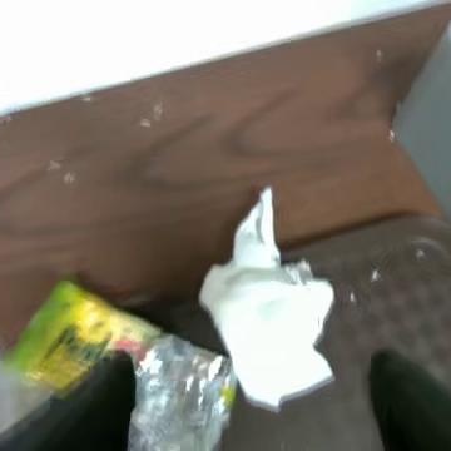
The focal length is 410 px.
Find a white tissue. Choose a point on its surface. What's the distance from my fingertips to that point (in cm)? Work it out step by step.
Where the fingertips would meet: at (249, 369), depth ≈ 9.5 cm
White tissue: at (266, 301), depth ≈ 25.0 cm
Ahead = object depth - fingertip depth = 25.0 - 9.5 = 15.5 cm
Right of the fingertips ≈ 0.9 cm
Down from the fingertips ≈ 1.2 cm
Straight-line distance = sqrt(ahead^2 + right^2 + down^2) = sqrt(15.5^2 + 0.9^2 + 1.2^2) = 15.6 cm
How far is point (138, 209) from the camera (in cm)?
31.3
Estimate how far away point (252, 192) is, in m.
0.32
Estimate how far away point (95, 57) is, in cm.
33.9
